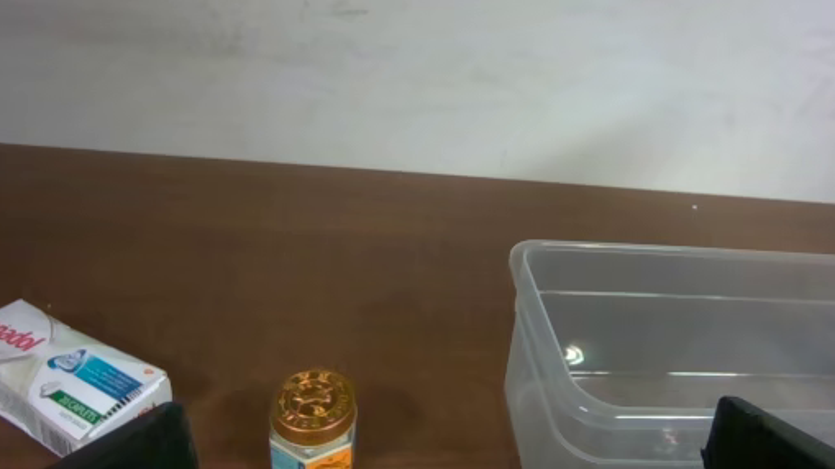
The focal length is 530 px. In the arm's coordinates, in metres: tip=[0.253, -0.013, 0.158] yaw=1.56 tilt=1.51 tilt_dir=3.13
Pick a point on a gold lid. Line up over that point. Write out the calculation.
Gold lid: pixel (314, 410)
Spot straight below the gripper: below the picture
Gap right in the picture ≈ -0.051 m
Gap up in the picture ≈ 0.107 m
Picture right, in the arm's axes = (cos(yaw), sin(yaw)) = (cos(1.56), sin(1.56)) = (0.011, 1.000)
Picture up, in the arm's axes = (-sin(yaw), cos(yaw)) = (-1.000, 0.011)
Move = gap right · picture right + gap up · picture up = -0.051 · (0.011, 1.000) + 0.107 · (-1.000, 0.011) = (-0.108, -0.050) m
Target = tip + move = (0.253, -0.013) + (-0.108, -0.050) = (0.145, -0.063) m
Length of the move = √((-0.108)² + (-0.050)²) = 0.119 m
Already lined up (within 0.02 m)? 0.119 ≥ 0.02, so no
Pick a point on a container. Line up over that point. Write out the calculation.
Container: pixel (660, 328)
Spot straight below the gripper: below the picture
Gap right in the picture ≈ 0.151 m
Gap up in the picture ≈ 0.210 m
Picture right, in the arm's axes = (cos(yaw), sin(yaw)) = (cos(1.56), sin(1.56)) = (0.011, 1.000)
Picture up, in the arm's axes = (-sin(yaw), cos(yaw)) = (-1.000, 0.011)
Move = gap right · picture right + gap up · picture up = 0.151 · (0.011, 1.000) + 0.210 · (-1.000, 0.011) = (-0.208, 0.153) m
Target = tip + move = (0.253, -0.013) + (-0.208, 0.153) = (0.045, 0.140) m
Length of the move = √((-0.208)² + 0.153²) = 0.258 m
Already lined up (within 0.02 m)? 0.258 ≥ 0.02, so no
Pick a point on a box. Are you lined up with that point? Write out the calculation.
Box: pixel (69, 387)
Spot straight below the gripper: below the picture
Gap right in the picture ≈ -0.173 m
Gap up in the picture ≈ 0.122 m
Picture right, in the arm's axes = (cos(yaw), sin(yaw)) = (cos(1.56), sin(1.56)) = (0.011, 1.000)
Picture up, in the arm's axes = (-sin(yaw), cos(yaw)) = (-1.000, 0.011)
Move = gap right · picture right + gap up · picture up = -0.173 · (0.011, 1.000) + 0.122 · (-1.000, 0.011) = (-0.124, -0.172) m
Target = tip + move = (0.253, -0.013) + (-0.124, -0.172) = (0.129, -0.185) m
Length of the move = √((-0.124)² + (-0.172)²) = 0.212 m
Lined up (within 0.02 m)? 0.212 ≥ 0.02, so no
